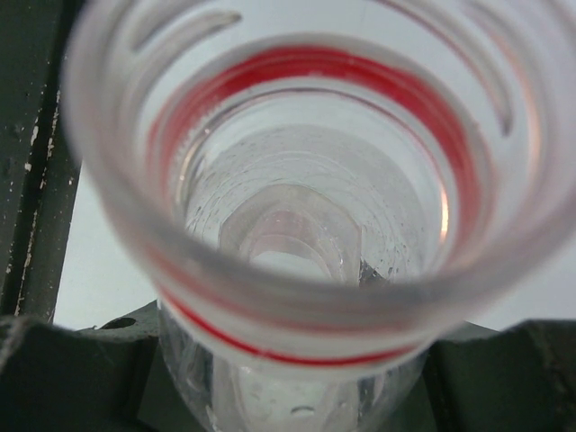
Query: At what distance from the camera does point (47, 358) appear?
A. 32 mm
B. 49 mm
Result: A.
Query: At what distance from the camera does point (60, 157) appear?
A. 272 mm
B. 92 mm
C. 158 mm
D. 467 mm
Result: A.
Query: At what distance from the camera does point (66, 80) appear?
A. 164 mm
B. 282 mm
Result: B.
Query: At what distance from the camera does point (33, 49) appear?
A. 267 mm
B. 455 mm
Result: A.
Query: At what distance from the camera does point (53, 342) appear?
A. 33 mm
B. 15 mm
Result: A.
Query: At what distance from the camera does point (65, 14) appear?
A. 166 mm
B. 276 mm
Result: B.
